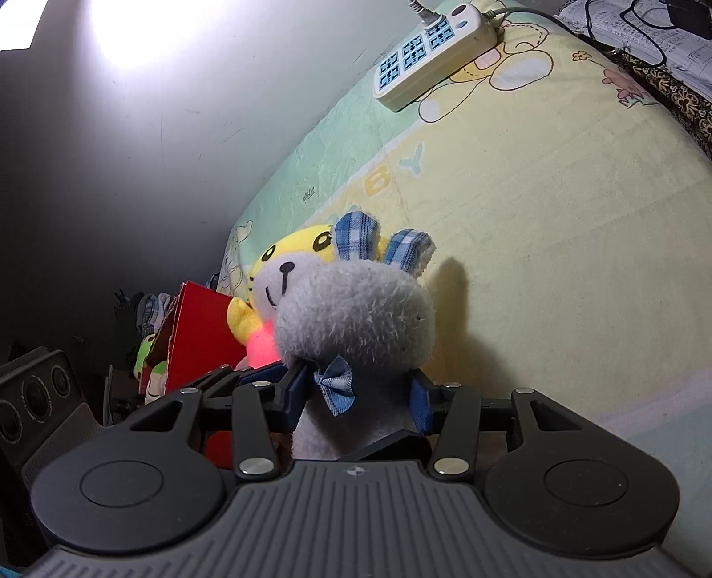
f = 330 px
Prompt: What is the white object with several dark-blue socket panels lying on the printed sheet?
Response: It is a power strip.

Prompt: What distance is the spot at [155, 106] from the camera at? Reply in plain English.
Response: Along the camera's viewing axis, the spot at [155, 106] is 49.4 cm out.

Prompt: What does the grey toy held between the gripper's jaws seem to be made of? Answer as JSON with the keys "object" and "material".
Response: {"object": "grey toy", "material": "fuzzy plush fabric"}

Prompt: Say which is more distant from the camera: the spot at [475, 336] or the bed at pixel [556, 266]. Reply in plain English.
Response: Measured from the camera, the farther of the spot at [475, 336] and the bed at pixel [556, 266] is the spot at [475, 336].

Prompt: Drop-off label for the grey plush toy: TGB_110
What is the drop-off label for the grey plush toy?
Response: The drop-off label for the grey plush toy is TGB_110.

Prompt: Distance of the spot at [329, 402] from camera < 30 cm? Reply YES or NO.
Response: YES

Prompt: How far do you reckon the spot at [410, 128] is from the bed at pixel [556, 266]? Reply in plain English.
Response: A string stretched from the spot at [410, 128] to the bed at pixel [556, 266] would measure 23.7 cm.

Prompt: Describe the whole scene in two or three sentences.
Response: A black gripper is holding a grey plush toy above a surface covered with a pale yellow and green cartoon-print sheet. Behind it are a yellow plush toy and a red box, with a plain wall alongside. A white power strip lies farther back on the sheet, with cables near it.

